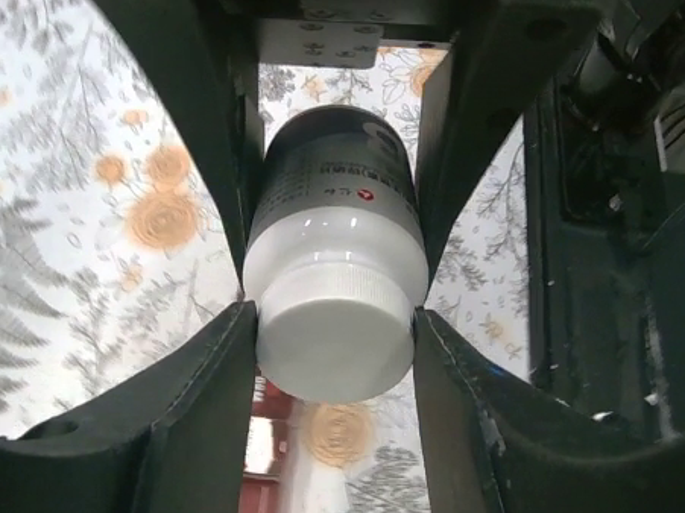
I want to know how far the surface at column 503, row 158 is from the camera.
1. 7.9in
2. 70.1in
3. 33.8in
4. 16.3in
4
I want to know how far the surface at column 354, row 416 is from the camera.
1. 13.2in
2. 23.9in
1
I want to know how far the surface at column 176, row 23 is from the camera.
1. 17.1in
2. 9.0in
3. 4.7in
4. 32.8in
3
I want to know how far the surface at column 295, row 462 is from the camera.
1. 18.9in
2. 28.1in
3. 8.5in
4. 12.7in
4
